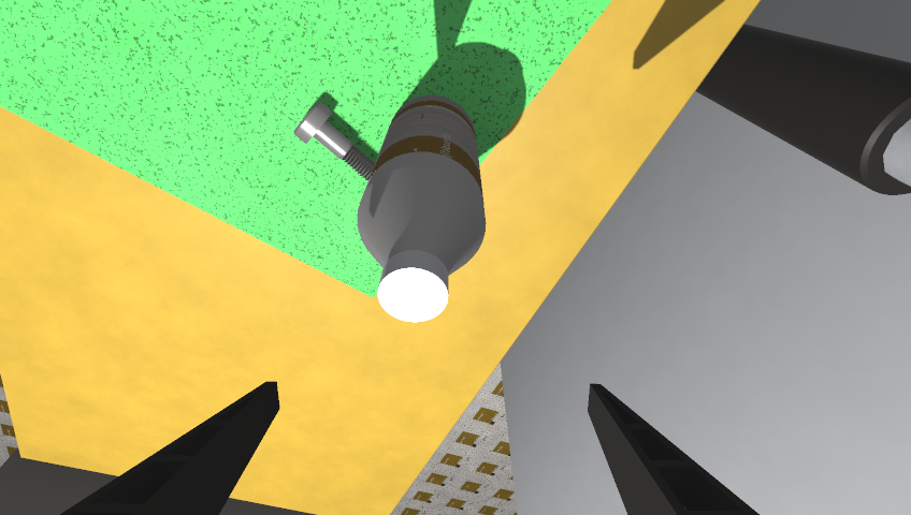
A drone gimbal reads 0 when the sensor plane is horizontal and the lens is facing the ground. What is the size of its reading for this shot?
35 deg
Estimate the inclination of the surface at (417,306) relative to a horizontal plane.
0 deg
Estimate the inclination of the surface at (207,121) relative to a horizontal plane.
0 deg
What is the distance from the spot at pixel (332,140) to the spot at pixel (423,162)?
13.2cm
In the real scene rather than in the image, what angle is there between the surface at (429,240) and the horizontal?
61 deg
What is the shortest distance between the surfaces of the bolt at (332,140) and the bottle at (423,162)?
0.7cm
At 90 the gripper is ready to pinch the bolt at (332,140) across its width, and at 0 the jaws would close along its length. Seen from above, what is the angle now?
46 deg
